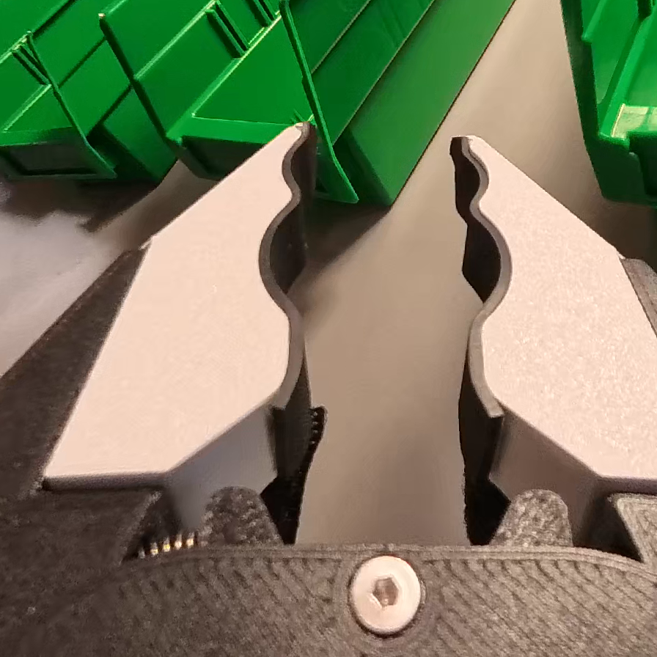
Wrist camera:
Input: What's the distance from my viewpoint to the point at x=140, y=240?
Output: 0.308 metres.
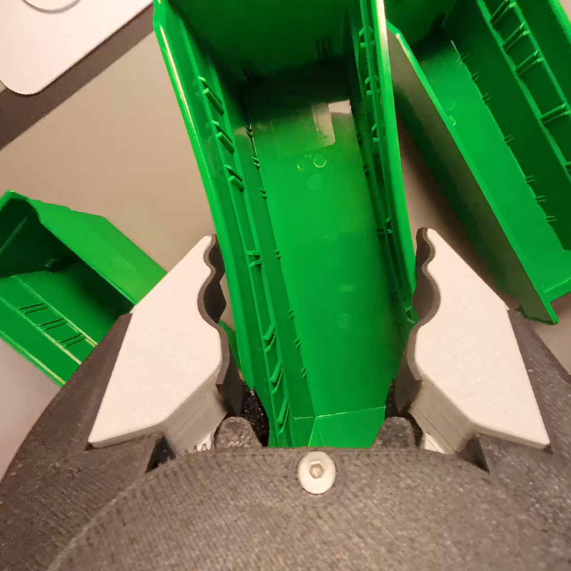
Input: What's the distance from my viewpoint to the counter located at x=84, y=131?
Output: 0.349 metres.
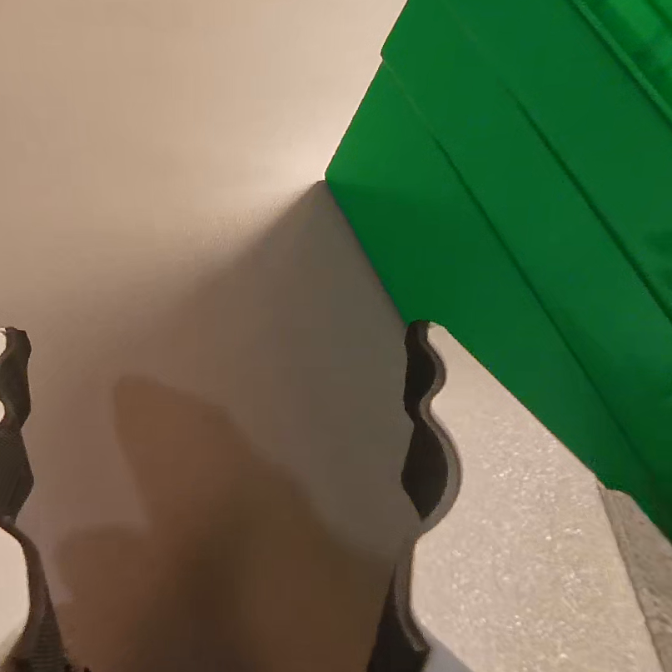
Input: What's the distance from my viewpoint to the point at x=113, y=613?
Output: 0.141 metres.
